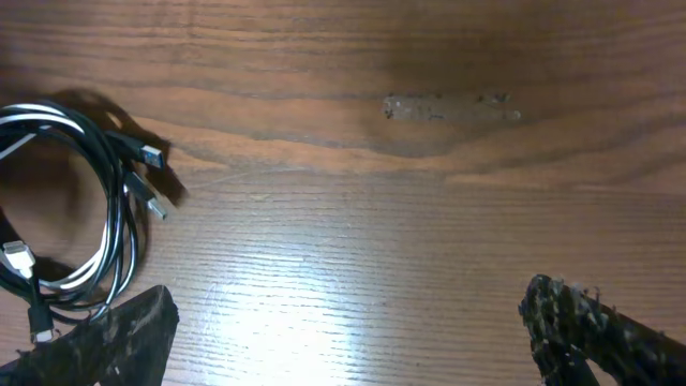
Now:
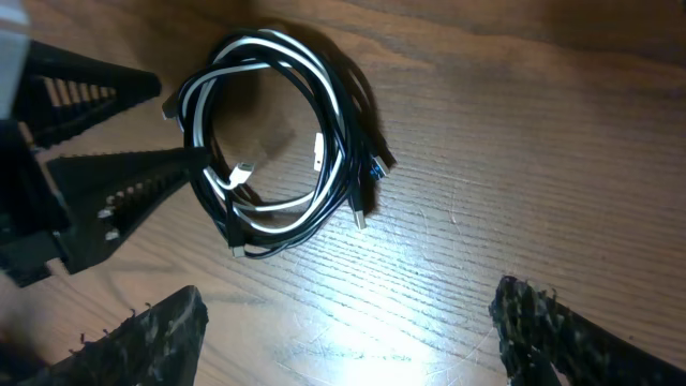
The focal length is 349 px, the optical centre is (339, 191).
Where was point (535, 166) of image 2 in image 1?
[320, 238]
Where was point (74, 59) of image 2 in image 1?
out of view
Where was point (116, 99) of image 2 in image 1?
out of view
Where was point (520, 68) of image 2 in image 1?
[293, 163]
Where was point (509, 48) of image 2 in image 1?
[283, 149]
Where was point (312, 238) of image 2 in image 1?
hidden
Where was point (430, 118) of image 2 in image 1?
[233, 209]
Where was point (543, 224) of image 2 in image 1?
[337, 284]
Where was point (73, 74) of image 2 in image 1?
out of view
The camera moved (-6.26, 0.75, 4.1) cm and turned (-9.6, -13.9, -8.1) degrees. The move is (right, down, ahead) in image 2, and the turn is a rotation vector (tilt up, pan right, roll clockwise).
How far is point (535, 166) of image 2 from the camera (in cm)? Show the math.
Same point in image 1: (320, 238)
Lens distortion: small
Without the rotation = (320, 238) rotated by (9.6, 13.9, 8.1) degrees = (403, 182)
Shift in x = 403 - 535 = -132 px
Pixels from centre = 403 - 339 = 64 px
Depth = (focal length * move right - pixels from centre * move ahead) / shift = (349 * (-6.26) - 64 * 4.1) / (-132) = (-2184.74 - 262.4) / (-132) = -2447.14 / (-132) = 18.5 cm
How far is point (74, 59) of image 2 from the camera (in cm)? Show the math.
Same point in image 1: out of view, so can't triangulate
Estimated depth ≈ 18.3 cm
